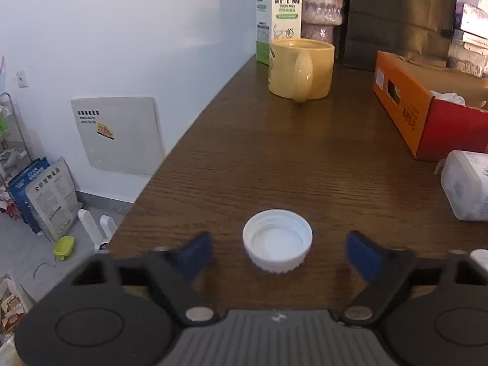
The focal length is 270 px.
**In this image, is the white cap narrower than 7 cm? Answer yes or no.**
Yes.

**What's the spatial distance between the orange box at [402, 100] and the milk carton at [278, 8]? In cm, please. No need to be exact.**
32 cm.

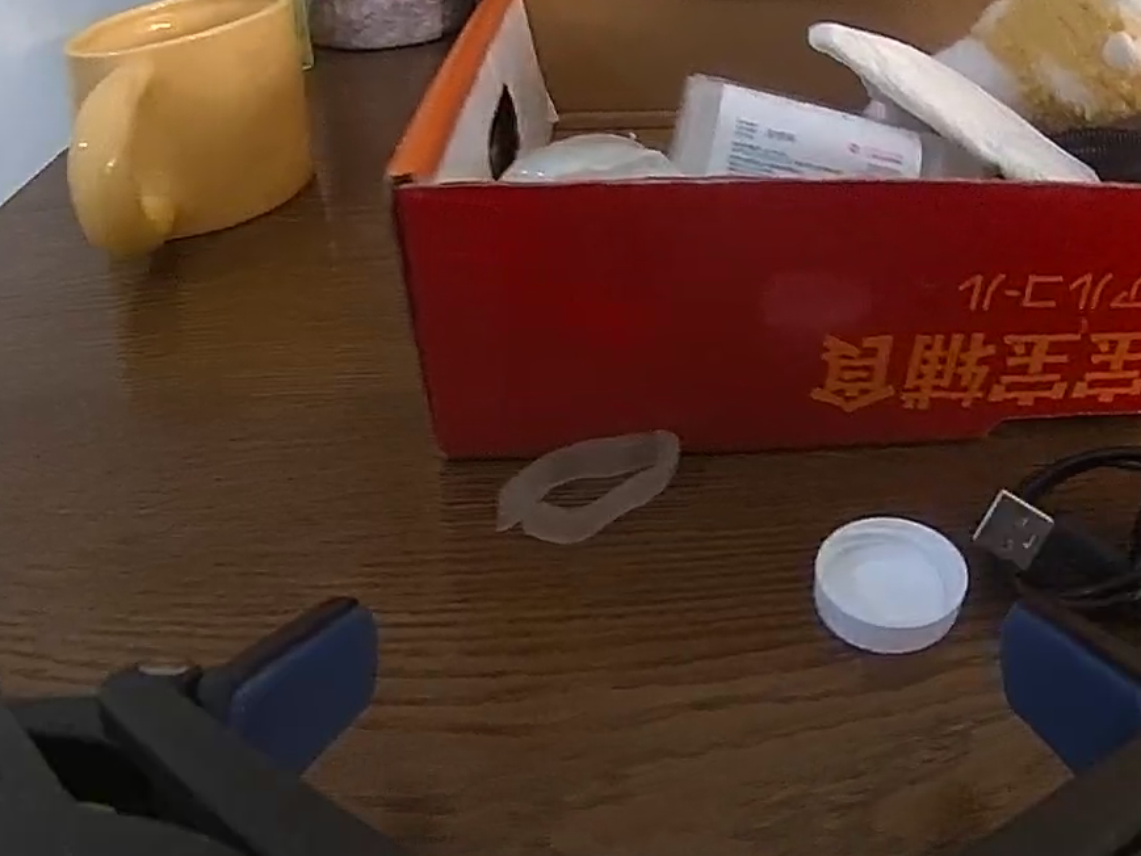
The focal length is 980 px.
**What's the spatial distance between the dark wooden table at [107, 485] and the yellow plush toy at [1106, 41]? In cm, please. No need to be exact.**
30 cm.

